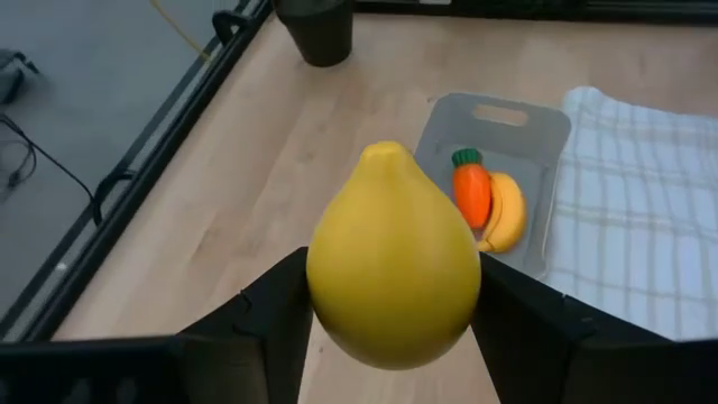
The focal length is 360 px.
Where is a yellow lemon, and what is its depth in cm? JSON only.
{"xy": [393, 258], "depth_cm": 7.3}
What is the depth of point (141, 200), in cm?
48.1
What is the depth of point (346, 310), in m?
0.08
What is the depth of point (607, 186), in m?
0.37
